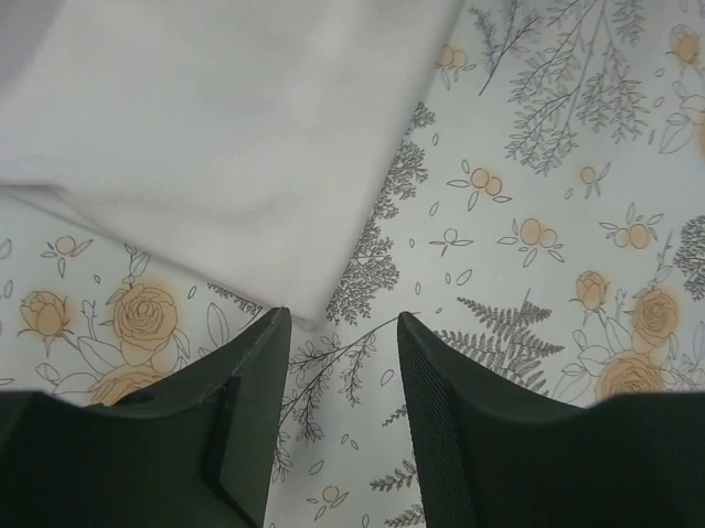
measured depth of pixel column 168, row 223: 7.2 in
pixel column 221, row 475 range from camera: 2.8 in
camera depth of pixel column 145, row 191: 7.2 in
real distance pixel column 522, row 366 to pixel column 113, row 69: 9.0 in
distance camera to pixel column 522, row 366: 8.3 in
depth to pixel column 523, row 76: 8.4 in
pixel column 113, row 69 depth value: 7.1 in
Euclidean distance pixel column 221, row 475 to pixel column 523, row 76: 8.6 in
